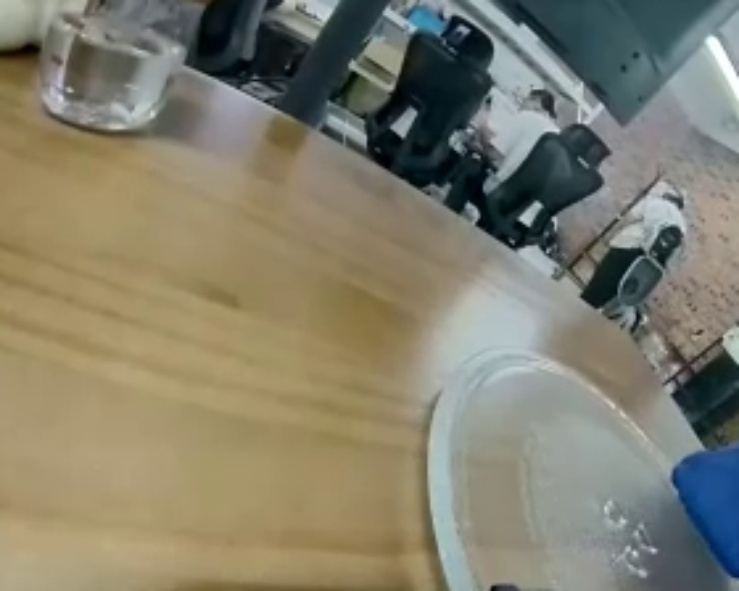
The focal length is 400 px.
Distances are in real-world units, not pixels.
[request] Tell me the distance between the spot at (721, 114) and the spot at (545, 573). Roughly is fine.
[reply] 192 inches.
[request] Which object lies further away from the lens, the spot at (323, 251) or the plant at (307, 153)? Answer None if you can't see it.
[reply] None
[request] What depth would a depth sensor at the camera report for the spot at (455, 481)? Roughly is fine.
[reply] 5 inches.
